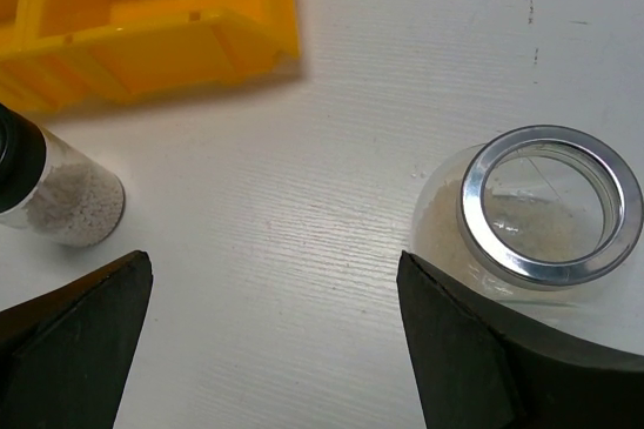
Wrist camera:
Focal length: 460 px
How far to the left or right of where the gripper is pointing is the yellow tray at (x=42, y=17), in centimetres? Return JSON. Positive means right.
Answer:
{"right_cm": -16.7}
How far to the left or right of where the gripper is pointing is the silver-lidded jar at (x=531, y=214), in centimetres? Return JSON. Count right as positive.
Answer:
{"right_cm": 14.9}
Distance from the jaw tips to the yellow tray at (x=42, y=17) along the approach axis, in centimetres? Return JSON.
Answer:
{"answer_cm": 22.0}
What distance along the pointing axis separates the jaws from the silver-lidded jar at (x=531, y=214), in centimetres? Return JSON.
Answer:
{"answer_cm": 9.2}
